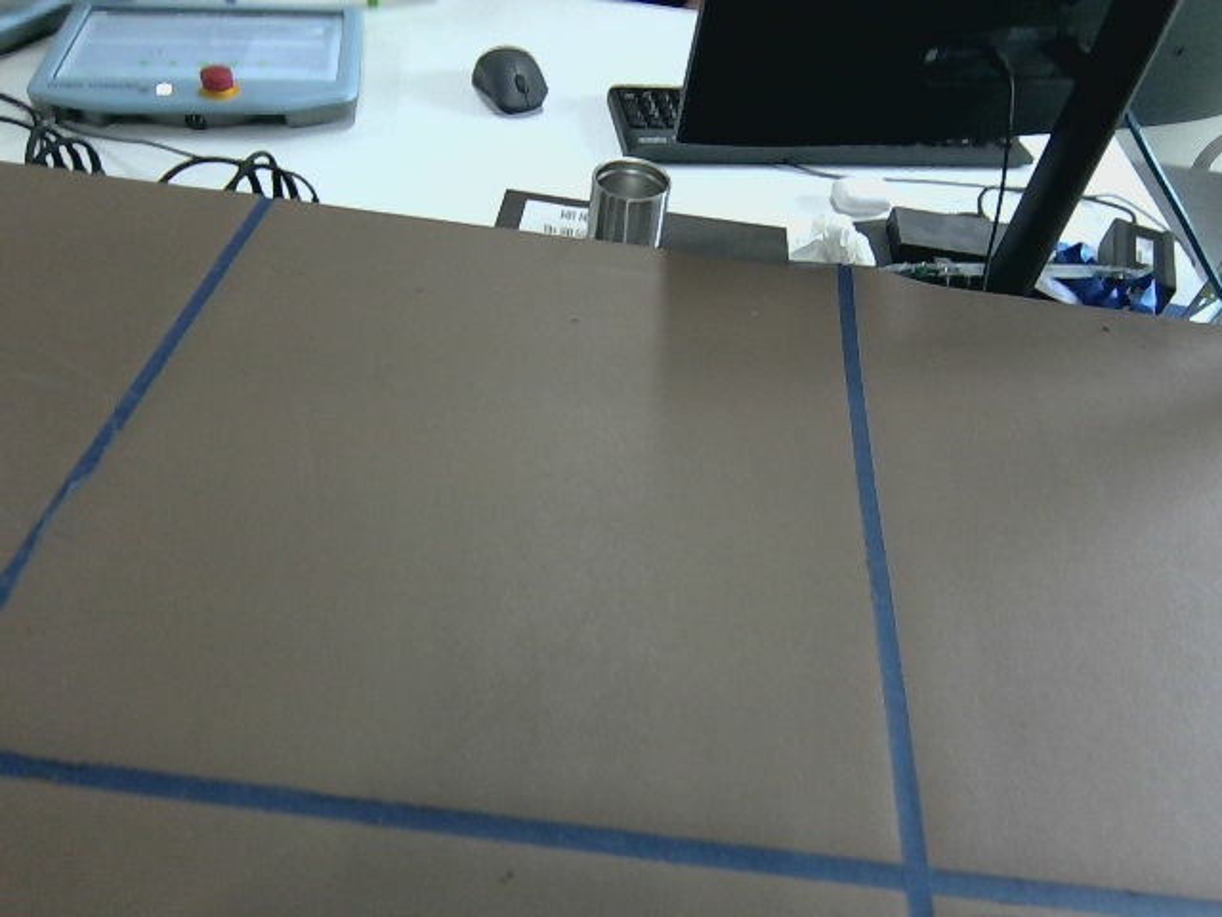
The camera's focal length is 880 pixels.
Turn the image upside down: which of the blue tape at pixel 149,371 or the cup at pixel 631,190 would now appear higher?
=> The blue tape.
If the aim is to nudge the cup at pixel 631,190 so it ends up nearer the blue tape at pixel 149,371, should the gripper contact the cup at pixel 631,190 on its left or right side from the camera's perspective?
=> Right.
Starting above the cup at pixel 631,190, does the gripper need to move right in the image to reach the blue tape at pixel 149,371?
=> No.
